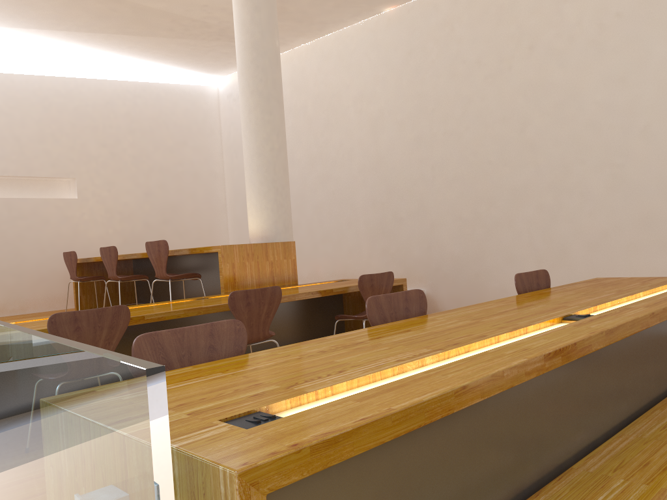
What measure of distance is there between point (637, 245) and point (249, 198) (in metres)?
3.41

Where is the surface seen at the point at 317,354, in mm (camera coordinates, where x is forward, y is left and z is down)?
(1638, 45, 296)

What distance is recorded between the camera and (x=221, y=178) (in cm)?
885

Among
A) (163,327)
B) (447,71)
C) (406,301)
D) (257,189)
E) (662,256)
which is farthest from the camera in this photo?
(447,71)

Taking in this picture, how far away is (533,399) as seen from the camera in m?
1.41

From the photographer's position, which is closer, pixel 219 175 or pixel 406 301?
pixel 406 301

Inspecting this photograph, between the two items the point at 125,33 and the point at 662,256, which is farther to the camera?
the point at 125,33

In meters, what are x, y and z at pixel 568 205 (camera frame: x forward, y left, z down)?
(5.08, -2.07, -0.39)

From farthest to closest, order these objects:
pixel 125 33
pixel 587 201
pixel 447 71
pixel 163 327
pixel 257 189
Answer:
1. pixel 125 33
2. pixel 447 71
3. pixel 257 189
4. pixel 587 201
5. pixel 163 327

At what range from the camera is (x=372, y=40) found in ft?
21.7

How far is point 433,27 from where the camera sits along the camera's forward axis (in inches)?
236

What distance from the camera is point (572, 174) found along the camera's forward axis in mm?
5037

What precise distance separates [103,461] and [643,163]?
4818 mm

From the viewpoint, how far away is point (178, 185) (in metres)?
8.34

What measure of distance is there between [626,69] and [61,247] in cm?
643

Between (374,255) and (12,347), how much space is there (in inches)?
219

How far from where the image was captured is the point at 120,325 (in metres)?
2.84

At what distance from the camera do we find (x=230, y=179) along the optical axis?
28.8 ft

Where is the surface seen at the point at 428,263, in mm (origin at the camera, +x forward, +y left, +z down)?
(6199, -1024, 150)

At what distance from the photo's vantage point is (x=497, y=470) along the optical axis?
1284 millimetres

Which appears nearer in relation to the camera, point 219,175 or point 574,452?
point 574,452

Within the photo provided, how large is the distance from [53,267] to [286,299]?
445 cm

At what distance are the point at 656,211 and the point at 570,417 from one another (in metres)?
3.67
